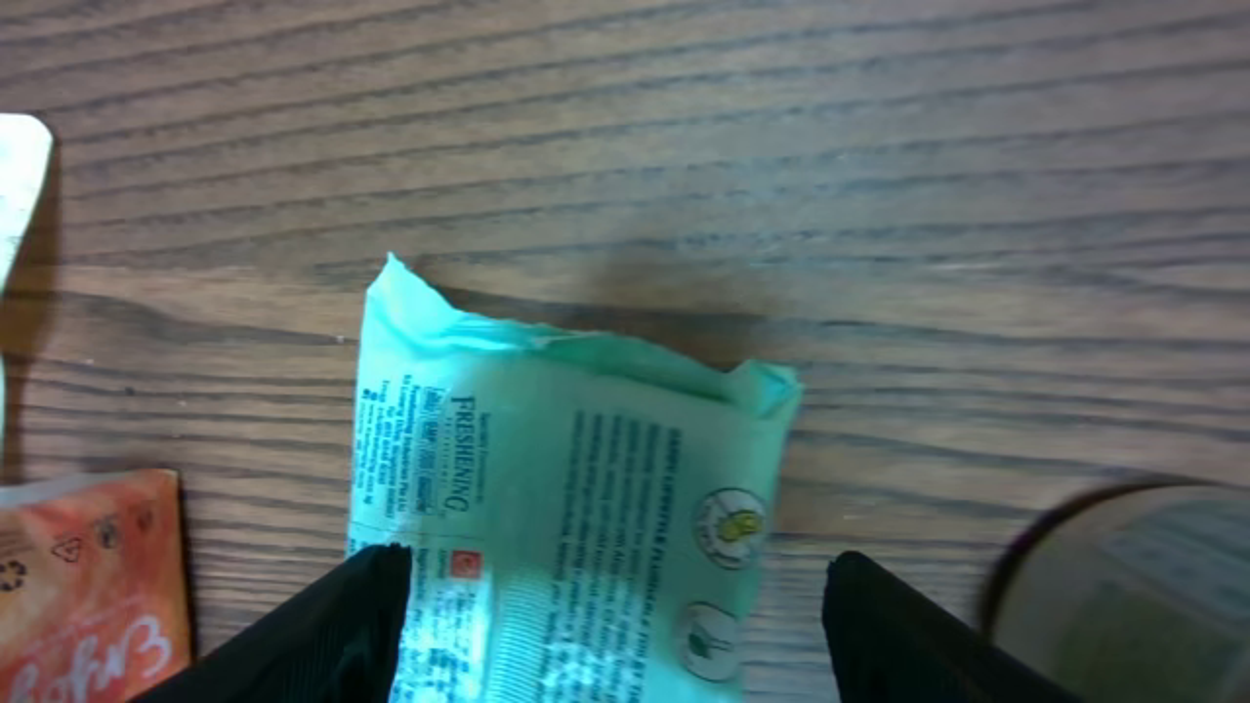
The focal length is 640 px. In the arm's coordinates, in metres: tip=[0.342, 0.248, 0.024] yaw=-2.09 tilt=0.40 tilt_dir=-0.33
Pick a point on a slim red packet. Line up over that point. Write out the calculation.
Slim red packet: pixel (92, 582)
Where the gripper would land: (623, 556)
Gap right in the picture ≈ -0.093 m
Gap up in the picture ≈ -0.007 m
Picture right, in the arm's axes = (cos(yaw), sin(yaw)) = (cos(-2.09), sin(-2.09)) = (-0.496, -0.868)
Picture up, in the arm's axes = (-sin(yaw), cos(yaw)) = (0.868, -0.496)
Move = gap right · picture right + gap up · picture up = -0.093 · (-0.496, -0.868) + (-0.007) · (0.868, -0.496) = (0.040, 0.084) m
New position = tip + move = (0.342, 0.248) + (0.040, 0.084) = (0.382, 0.332) m
Length of the move = √(0.040² + 0.084²) = 0.093 m
Already lined up (within 0.02 m)? 0.093 ≥ 0.02, so no
